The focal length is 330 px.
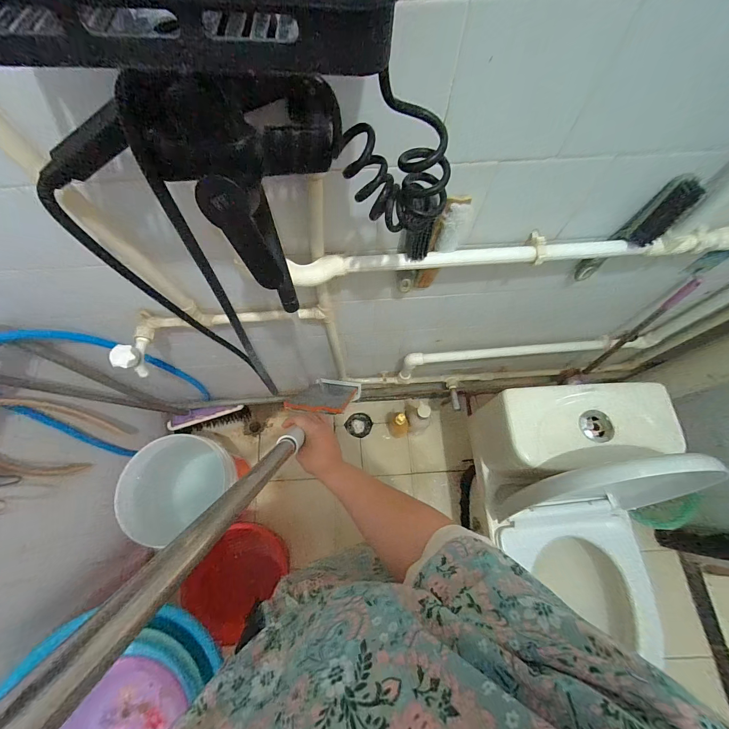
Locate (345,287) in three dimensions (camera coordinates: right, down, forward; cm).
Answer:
(-3.8, -15.4, 65.8)

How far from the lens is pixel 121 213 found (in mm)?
451

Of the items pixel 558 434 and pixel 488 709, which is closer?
pixel 488 709

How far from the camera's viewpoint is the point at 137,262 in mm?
505

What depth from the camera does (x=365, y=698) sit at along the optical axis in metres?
0.202

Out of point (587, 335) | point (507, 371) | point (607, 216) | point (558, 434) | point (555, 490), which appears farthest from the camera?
point (507, 371)

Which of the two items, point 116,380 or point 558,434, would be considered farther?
point 116,380

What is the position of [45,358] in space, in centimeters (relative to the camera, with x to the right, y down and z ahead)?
(-75.6, -1.5, 78.1)

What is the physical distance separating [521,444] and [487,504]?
255 mm

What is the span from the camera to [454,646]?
0.717ft

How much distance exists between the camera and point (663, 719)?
15.5 centimetres

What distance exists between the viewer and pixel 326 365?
3.235 ft

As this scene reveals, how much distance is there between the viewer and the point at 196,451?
116.2 cm

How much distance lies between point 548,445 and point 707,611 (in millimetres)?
1202

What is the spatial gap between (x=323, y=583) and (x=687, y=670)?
1.292 meters

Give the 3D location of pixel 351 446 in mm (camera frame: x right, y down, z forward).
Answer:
(-54, 339, 1359)

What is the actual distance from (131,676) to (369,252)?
39.23 inches

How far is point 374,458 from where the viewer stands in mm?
1347

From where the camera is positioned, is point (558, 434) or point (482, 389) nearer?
point (558, 434)

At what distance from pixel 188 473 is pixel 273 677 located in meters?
1.046

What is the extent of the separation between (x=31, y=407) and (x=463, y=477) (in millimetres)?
1317

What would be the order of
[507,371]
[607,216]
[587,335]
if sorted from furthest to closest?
1. [507,371]
2. [587,335]
3. [607,216]

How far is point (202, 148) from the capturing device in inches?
11.63
